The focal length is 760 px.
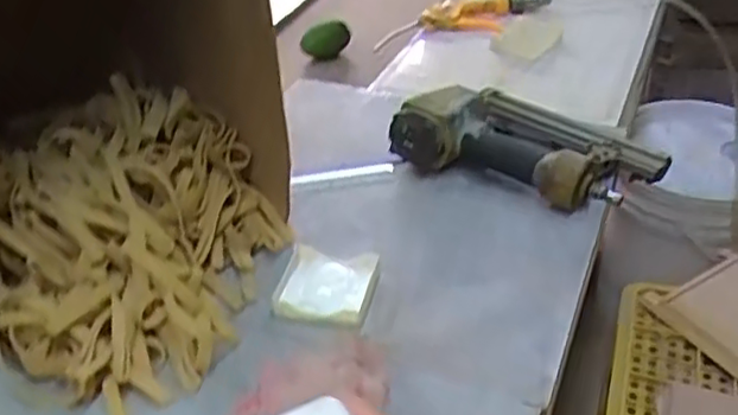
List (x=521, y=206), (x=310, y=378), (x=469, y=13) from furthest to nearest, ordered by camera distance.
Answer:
(x=469, y=13)
(x=521, y=206)
(x=310, y=378)

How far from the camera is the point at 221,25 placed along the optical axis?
0.620 m

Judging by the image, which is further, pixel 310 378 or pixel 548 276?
pixel 548 276

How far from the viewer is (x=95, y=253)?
1.918 feet

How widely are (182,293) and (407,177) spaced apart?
0.270 metres

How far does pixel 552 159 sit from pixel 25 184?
18.06 inches

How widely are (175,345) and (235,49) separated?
0.243m

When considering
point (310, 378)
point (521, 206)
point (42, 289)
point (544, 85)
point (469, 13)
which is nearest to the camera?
point (310, 378)

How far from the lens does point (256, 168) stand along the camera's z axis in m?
0.675

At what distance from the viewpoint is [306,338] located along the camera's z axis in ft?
1.932

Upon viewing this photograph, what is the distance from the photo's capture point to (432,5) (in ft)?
3.502

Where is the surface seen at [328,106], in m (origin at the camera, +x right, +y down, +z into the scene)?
(-0.048, -0.119, 0.890)

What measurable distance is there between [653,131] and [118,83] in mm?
999

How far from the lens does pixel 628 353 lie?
1.037 meters

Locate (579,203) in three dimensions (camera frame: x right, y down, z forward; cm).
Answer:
(19.1, -0.4, 68.4)

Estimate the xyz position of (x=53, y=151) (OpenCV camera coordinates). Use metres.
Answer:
(-0.278, -0.050, 0.666)

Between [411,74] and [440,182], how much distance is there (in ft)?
1.089

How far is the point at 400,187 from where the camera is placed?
0.740 m

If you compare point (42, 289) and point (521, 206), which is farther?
point (521, 206)

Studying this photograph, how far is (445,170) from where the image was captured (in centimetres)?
73.6

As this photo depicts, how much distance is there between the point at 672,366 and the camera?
1.017 m

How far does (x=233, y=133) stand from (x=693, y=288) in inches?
29.18

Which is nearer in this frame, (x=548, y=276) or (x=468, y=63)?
(x=548, y=276)
